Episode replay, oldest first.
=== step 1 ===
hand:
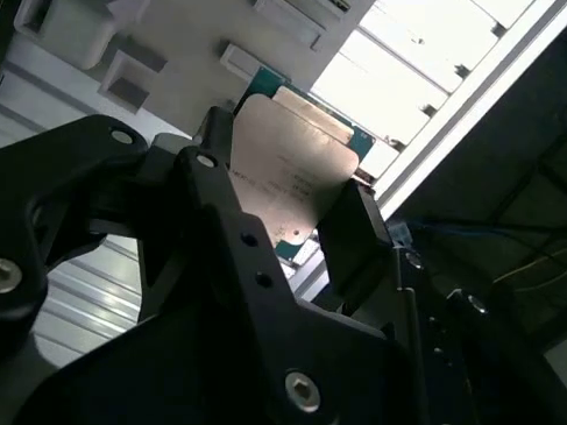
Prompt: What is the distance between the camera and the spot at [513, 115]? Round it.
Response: Along the camera's viewing axis, the spot at [513, 115] is 49 inches out.

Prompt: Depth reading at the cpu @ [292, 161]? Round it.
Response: In this image, the depth of the cpu @ [292, 161] is roughly 6 inches.

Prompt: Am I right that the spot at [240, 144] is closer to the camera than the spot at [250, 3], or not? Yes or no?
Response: yes

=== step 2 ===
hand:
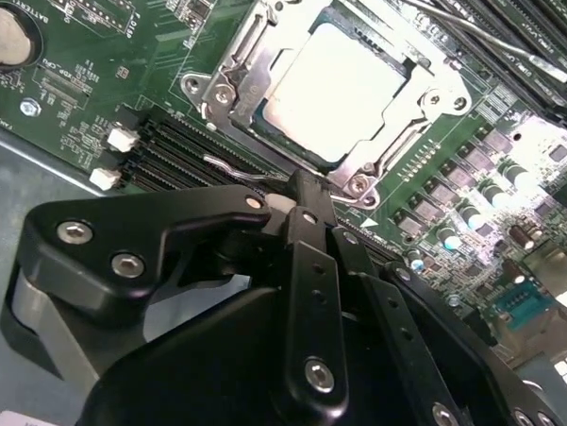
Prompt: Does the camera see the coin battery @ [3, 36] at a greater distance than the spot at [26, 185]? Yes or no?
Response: no

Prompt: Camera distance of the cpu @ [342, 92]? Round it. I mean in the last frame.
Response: The cpu @ [342, 92] sits 6 inches from the camera.

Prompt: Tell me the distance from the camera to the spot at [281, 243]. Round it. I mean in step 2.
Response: The z-distance from the camera to the spot at [281, 243] is 4 inches.

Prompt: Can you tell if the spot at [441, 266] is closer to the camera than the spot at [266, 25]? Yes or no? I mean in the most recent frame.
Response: no

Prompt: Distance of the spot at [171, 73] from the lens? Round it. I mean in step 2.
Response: The range from the camera to the spot at [171, 73] is 6 inches.

